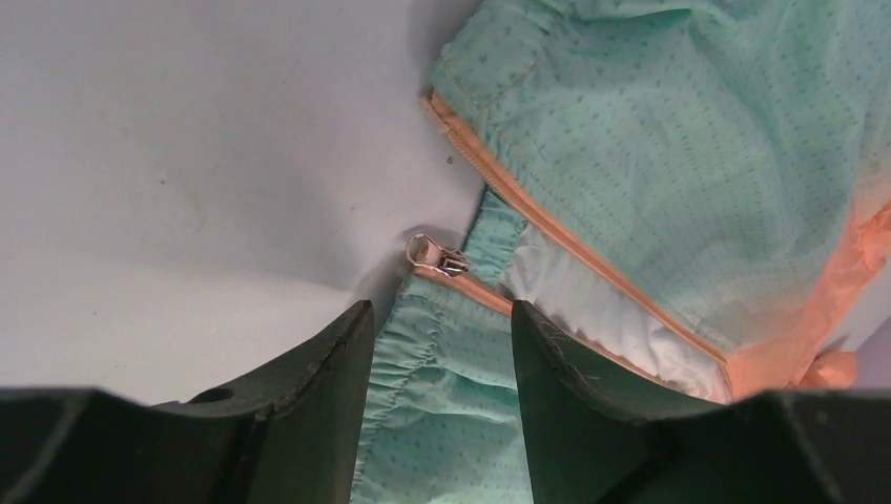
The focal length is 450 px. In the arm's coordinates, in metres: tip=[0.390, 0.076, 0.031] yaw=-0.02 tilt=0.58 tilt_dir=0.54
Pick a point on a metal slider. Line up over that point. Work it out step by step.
Metal slider: at (436, 255)
Going straight down, the gripper lands at: (421, 282)
Offset right in the picture ~ 0.008 m
Offset up in the picture ~ 0.007 m
Picture right, in the arm's axes = (cos(yaw), sin(yaw)) = (cos(-0.02), sin(-0.02)) = (1.000, -0.020)
Picture up, in the arm's axes = (-sin(yaw), cos(yaw)) = (0.020, 1.000)
Move = offset right * picture right + offset up * picture up = 0.008 * (1.000, -0.020) + 0.007 * (0.020, 1.000) = (0.008, 0.007) m
Target = tip + move = (0.390, 0.076) + (0.008, 0.007) = (0.398, 0.083) m
Distance to move = sqrt(0.008**2 + 0.007**2) = 0.011 m
Lined up to begin with (within 0.02 m)? 0.011 < 0.02, so yes
